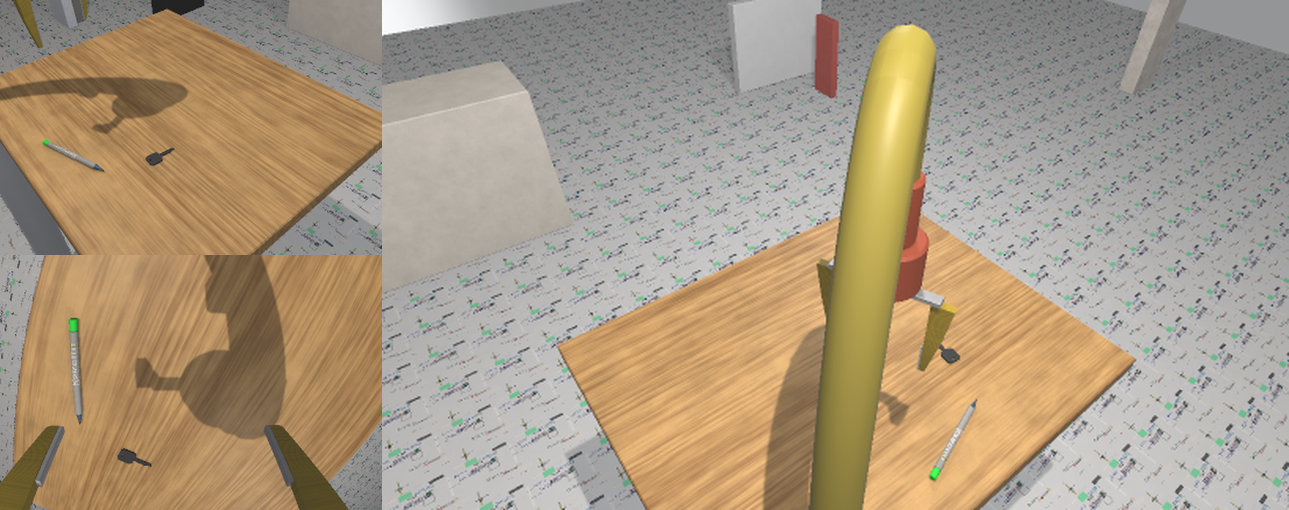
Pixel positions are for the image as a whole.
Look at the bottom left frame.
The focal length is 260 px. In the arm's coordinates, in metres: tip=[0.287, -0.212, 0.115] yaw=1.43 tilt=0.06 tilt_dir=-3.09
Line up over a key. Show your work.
Key: at (130, 458)
Going straight down, the gripper lands at: (165, 330)
Offset right in the picture ≈ -0.051 m
Offset up in the picture ≈ -0.188 m
Picture right, in the arm's axes = (cos(yaw), sin(yaw)) = (cos(1.43), sin(1.43)) = (0.140, 0.990)
Picture up, in the arm's axes = (-sin(yaw), cos(yaw)) = (-0.990, 0.140)
Move = offset right × picture right + offset up × picture up = -0.051 × (0.140, 0.990) + (-0.188) × (-0.990, 0.140) = (0.179, -0.077) m
New position = tip + move = (0.287, -0.212) + (0.179, -0.077) = (0.466, -0.289) m
Length of the move = √(0.179² + (-0.077)²) = 0.195 m
Lined up to begin with (within 0.02 m)? 0.195 ≥ 0.02, so no
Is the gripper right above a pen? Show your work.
Pen: at (74, 367)
Going straight down, the gripper lands at: (165, 330)
Offset right in the picture ≈ -0.107 m
Offset up in the picture ≈ -0.038 m
Picture right, in the arm's axes = (cos(yaw), sin(yaw)) = (cos(1.43), sin(1.43)) = (0.140, 0.990)
Picture up, in the arm's axes = (-sin(yaw), cos(yaw)) = (-0.990, 0.140)
Move = offset right × picture right + offset up × picture up = -0.107 × (0.140, 0.990) + (-0.038) × (-0.990, 0.140) = (0.023, -0.111) m
New position = tip + move = (0.287, -0.212) + (0.023, -0.111) = (0.310, -0.323) m
Length of the move = √(0.023² + (-0.111)²) = 0.113 m
Lined up (within 0.02 m)? 0.113 ≥ 0.02, so no
